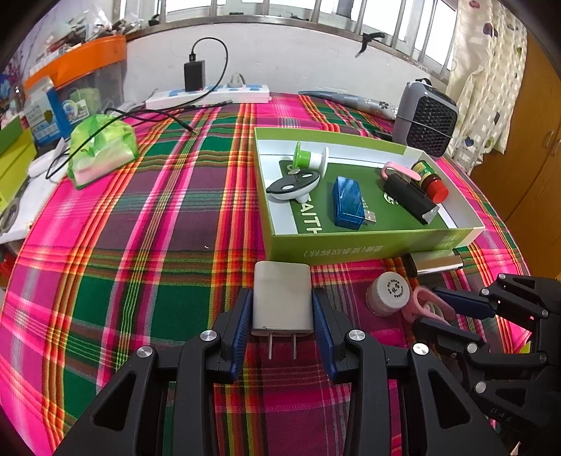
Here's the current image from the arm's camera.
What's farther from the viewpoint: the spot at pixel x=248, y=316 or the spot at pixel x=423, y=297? the spot at pixel x=423, y=297
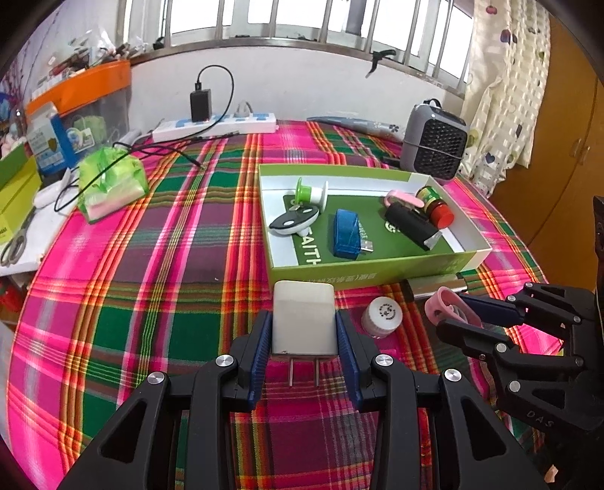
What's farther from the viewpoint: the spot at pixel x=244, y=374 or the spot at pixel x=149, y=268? the spot at pixel x=149, y=268
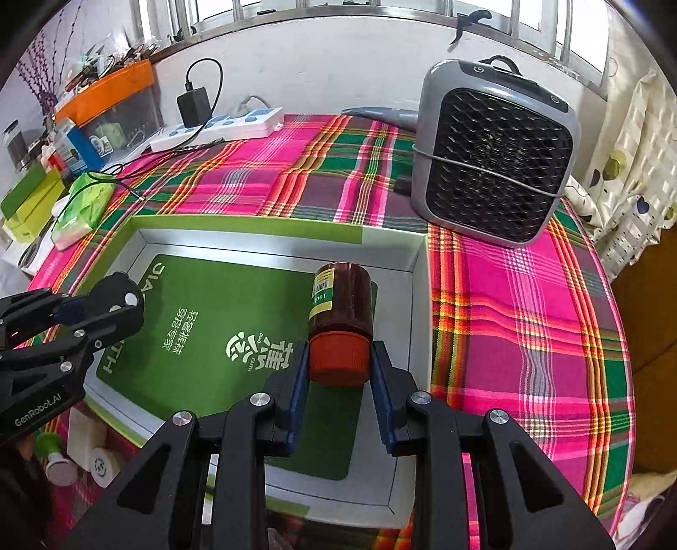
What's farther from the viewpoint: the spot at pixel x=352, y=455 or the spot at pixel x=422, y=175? the spot at pixel x=422, y=175
